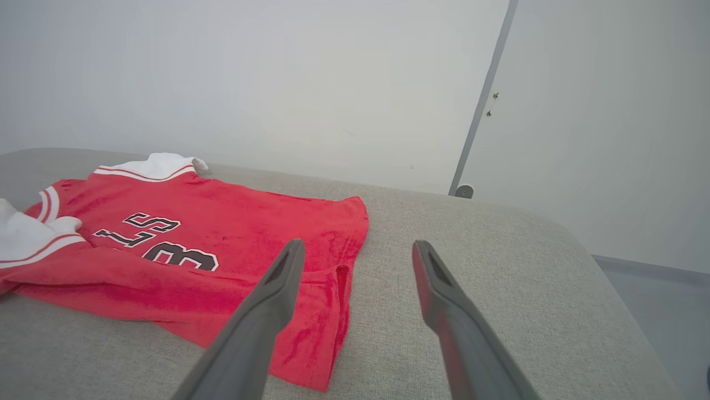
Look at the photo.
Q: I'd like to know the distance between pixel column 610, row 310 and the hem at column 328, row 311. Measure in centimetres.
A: ~31.7 cm.
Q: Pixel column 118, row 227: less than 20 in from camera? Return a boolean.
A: True
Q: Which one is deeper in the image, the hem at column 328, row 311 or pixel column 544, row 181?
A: Pixel column 544, row 181.
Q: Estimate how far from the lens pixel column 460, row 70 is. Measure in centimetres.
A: ~51.9 cm.
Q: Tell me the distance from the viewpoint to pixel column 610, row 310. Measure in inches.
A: ~11.7 in.
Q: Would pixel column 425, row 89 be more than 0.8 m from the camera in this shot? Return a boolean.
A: False
